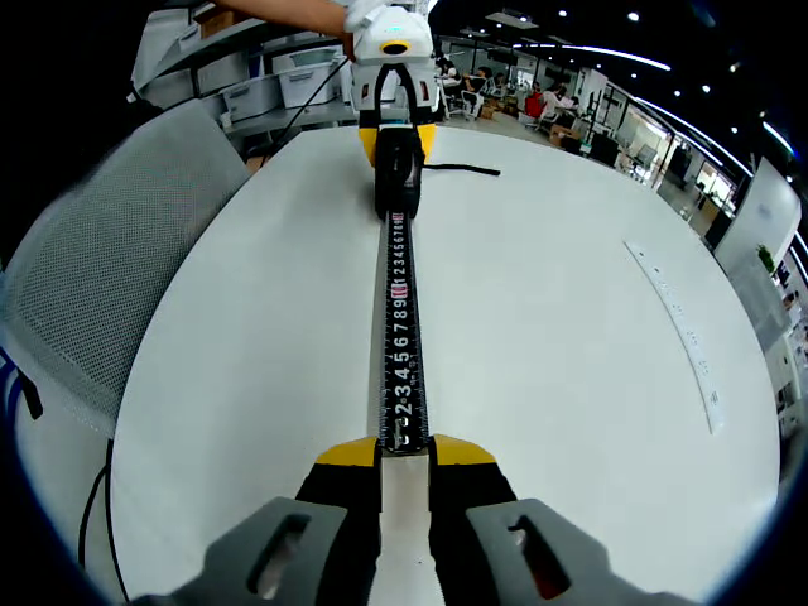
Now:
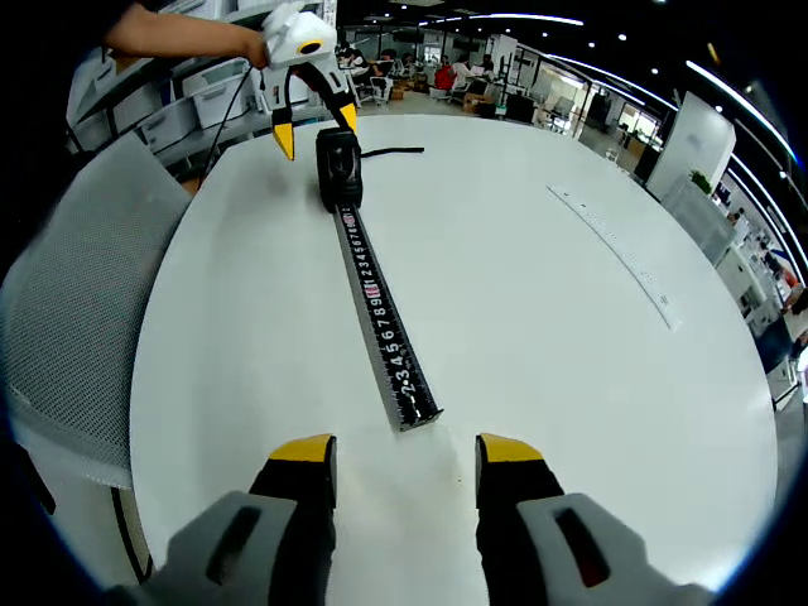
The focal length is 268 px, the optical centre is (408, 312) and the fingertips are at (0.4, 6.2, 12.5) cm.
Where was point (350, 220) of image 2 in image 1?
[398, 218]
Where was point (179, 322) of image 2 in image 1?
[203, 297]
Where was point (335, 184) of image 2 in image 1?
[391, 187]
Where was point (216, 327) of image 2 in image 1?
[235, 313]
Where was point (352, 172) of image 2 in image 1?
[410, 176]
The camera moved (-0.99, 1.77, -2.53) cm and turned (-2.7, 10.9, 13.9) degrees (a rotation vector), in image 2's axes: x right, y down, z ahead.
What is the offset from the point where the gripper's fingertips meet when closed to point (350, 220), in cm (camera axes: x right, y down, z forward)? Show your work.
Match in image 1: (398, 218)
Lens distortion: too large to triangulate
Depth by eye ≈ 24.8 cm
Right of the camera ≈ -5.7 cm
Down from the camera ≈ -9.1 cm
From the fingertips = (right, down, depth) - fingertips = (-5.7, -9.1, 24.8) - (0.4, 6.2, 12.5) = (-6.1, -15.3, 12.3) cm
If I closed now, would that point be between the fingertips? no
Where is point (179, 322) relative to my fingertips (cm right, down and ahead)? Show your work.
Match in image 1: (203, 297)
Lens distortion: too large to triangulate
Depth by eye ≈ 17.5 cm
Right of the camera ≈ -20.5 cm
Down from the camera ≈ 0.9 cm
From the fingertips = (right, down, depth) - fingertips = (-20.5, 0.9, 17.5) - (0.4, 6.2, 12.5) = (-20.9, -5.3, 5.0) cm
If I closed now, would that point be between the fingertips? no
